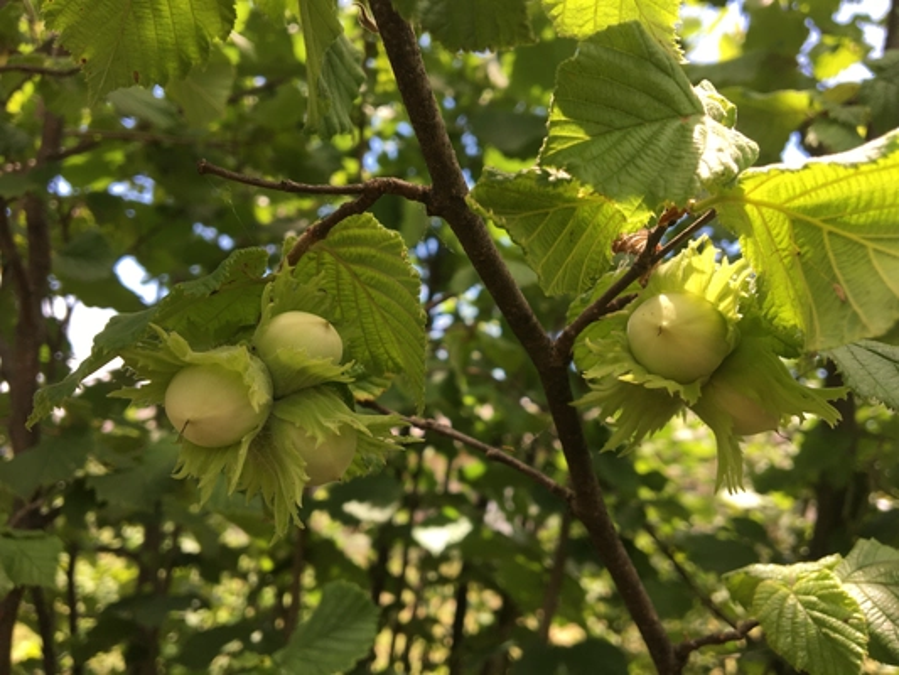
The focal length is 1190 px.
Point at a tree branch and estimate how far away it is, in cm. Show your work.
Position in the image: (479, 448)
Endpoints: (363, 402), (572, 493)
Apparent size = sqrt((572 - 363)^2 + (493 - 402)^2) = 228 px
Real size: about 4.6 cm
Depth = focal length * real size / apparent size = 1190 * 4.6 / 228 = 24.0 cm
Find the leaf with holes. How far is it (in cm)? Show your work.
Position in the image: (371, 297)
Endpoints: (339, 225), (420, 404)
Apparent size = sqrt((420 - 339)^2 + (404 - 225)^2) = 196 px
Real size: about 3.6 cm
Depth = focal length * real size / apparent size = 1190 * 3.6 / 196 = 21.9 cm
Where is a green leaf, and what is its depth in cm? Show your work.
Position in the image: (177, 314)
Endpoints: (34, 397), (267, 265)
Apparent size = sqrt((267 - 34)^2 + (397 - 265)^2) = 268 px
Real size: about 4.6 cm
Depth = focal length * real size / apparent size = 1190 * 4.6 / 268 = 20.4 cm
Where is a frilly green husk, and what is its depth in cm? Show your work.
Position in the image: (670, 399)
Endpoints: (576, 358), (845, 392)
Apparent size = sqrt((845 - 576)^2 + (392 - 358)^2) = 271 px
Real size: about 4.5 cm
Depth = focal length * real size / apparent size = 1190 * 4.5 / 271 = 19.8 cm
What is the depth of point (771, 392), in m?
0.192
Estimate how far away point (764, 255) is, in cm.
18.4
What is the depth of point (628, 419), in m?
0.202
